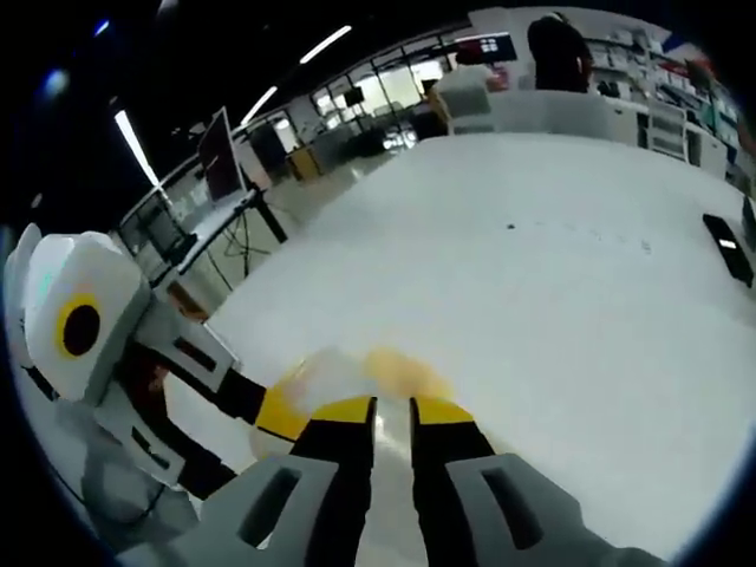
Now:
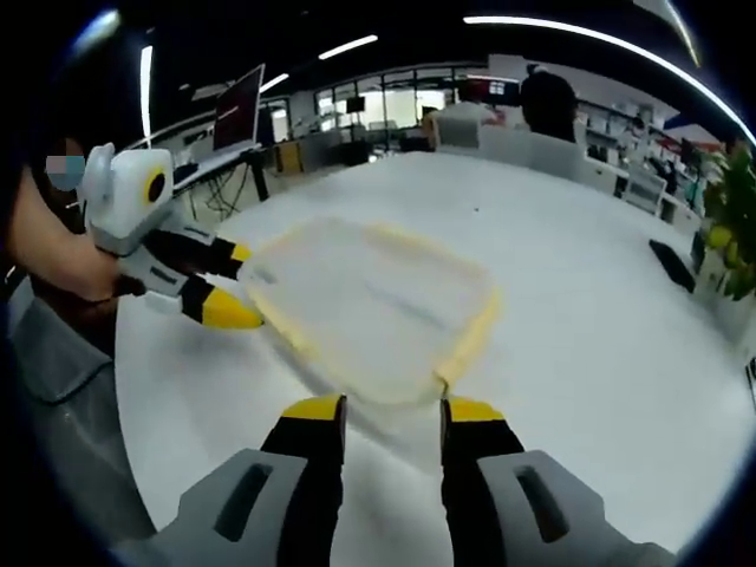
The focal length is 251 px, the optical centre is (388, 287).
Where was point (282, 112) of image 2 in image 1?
[285, 122]
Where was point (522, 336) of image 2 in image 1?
[565, 439]
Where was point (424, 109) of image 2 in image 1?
[424, 83]
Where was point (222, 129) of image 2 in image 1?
[213, 177]
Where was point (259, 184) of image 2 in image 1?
[271, 224]
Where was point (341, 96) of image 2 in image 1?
[337, 91]
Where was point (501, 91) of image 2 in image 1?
[494, 47]
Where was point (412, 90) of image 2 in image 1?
[406, 66]
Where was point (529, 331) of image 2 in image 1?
[574, 430]
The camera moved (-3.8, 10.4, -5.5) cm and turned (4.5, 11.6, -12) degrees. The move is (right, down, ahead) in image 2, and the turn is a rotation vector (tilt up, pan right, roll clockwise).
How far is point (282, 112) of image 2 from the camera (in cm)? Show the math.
In image 1: (285, 122)
Lens distortion: too large to triangulate
Depth: about 436.5 cm
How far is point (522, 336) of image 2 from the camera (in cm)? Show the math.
In image 1: (565, 439)
Lens distortion: too large to triangulate
Depth: about 19.1 cm
